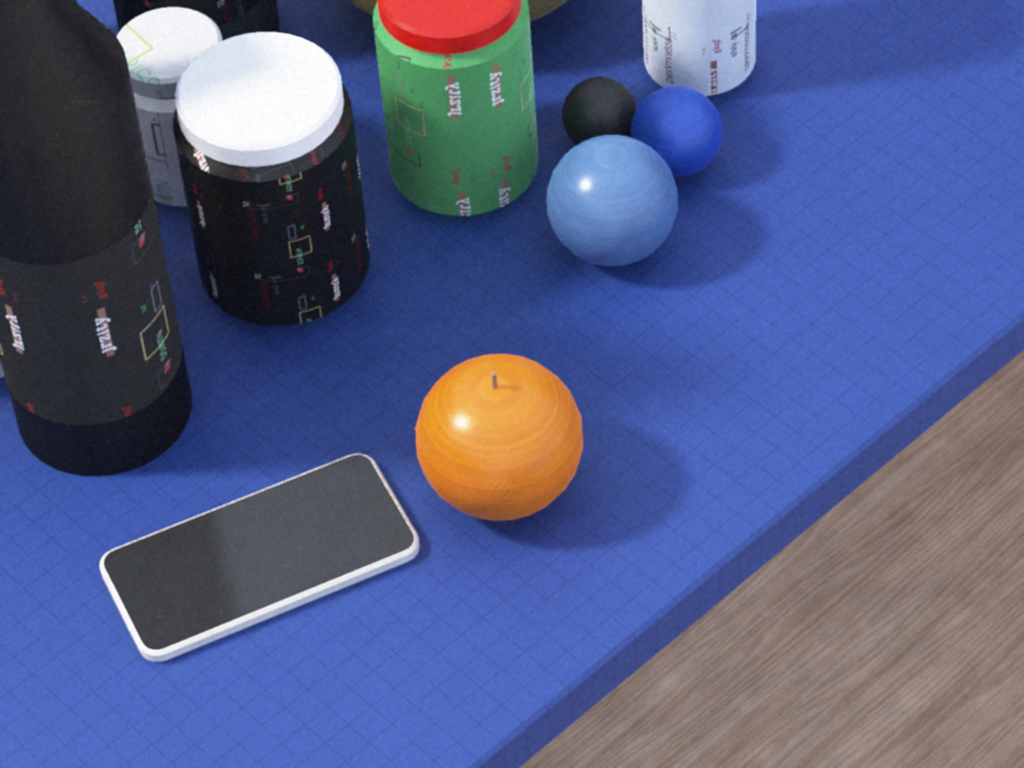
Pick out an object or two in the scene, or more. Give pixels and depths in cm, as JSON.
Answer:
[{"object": "ball", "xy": [598, 109], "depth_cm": 175.1}, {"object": "jar", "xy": [271, 178], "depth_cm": 162.5}]

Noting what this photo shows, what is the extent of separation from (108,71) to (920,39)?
521 millimetres

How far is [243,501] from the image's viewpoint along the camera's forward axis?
1630 millimetres

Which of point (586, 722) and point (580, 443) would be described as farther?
point (586, 722)

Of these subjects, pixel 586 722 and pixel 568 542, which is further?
pixel 586 722

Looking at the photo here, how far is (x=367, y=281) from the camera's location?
68.11 inches

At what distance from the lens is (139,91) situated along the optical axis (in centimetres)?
170.7

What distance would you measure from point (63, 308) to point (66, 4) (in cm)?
15.6

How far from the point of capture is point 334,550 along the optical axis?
5.276 ft

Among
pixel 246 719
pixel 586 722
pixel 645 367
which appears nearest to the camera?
pixel 246 719

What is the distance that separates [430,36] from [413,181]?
0.11m

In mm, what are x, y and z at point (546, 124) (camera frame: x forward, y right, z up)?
(1796, 18, 138)

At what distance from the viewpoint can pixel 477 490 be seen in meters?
1.58

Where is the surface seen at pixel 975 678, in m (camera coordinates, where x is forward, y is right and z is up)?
(2.632, 0.362, -0.230)

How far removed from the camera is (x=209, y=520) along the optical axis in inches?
63.93

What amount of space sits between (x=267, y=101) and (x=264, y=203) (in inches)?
1.95

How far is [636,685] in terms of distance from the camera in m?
2.64

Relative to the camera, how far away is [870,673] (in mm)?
2640
